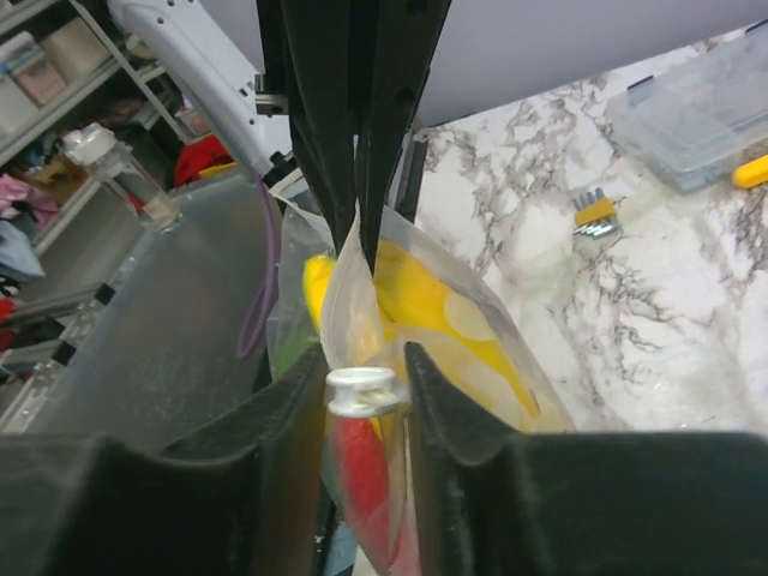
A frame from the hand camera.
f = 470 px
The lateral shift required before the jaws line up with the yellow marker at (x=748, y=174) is 12 inches right.
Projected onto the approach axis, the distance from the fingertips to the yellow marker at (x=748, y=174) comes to 9 inches.
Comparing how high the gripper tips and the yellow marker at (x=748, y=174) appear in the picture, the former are lower.
